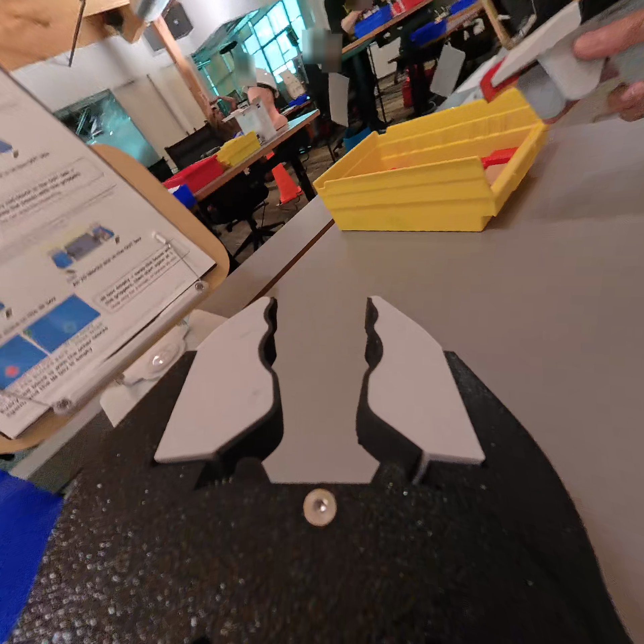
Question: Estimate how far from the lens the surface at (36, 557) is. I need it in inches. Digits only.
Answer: 8.1

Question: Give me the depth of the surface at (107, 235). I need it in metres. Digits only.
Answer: 0.339

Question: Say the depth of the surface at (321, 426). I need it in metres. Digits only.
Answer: 0.265

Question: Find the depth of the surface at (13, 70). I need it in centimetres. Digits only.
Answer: 438.9

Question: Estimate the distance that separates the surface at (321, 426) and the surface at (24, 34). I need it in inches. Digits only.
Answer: 288.6

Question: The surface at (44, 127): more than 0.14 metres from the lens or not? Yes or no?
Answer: Yes

